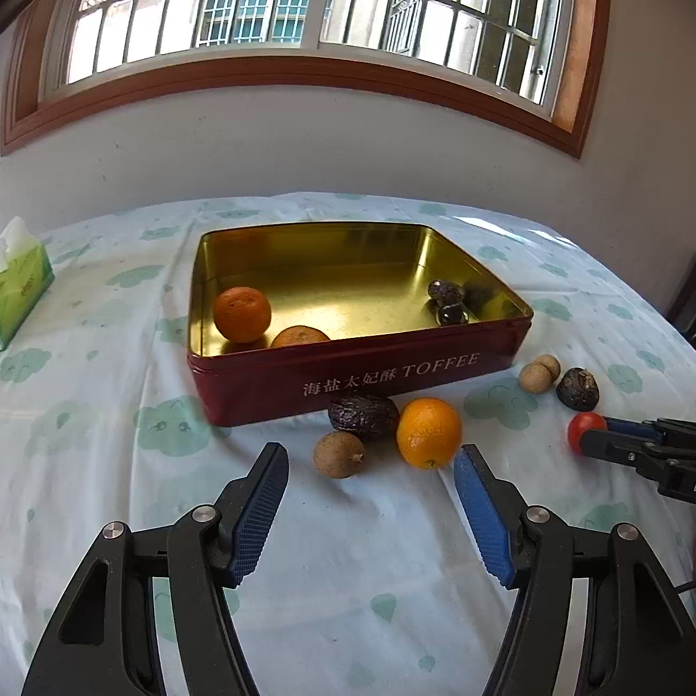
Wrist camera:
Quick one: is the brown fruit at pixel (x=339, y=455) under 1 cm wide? no
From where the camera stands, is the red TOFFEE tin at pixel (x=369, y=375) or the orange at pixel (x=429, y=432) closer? The orange, I think.
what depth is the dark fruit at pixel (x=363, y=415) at Approximately 16 cm.
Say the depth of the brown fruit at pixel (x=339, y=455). I'd say 15 cm.
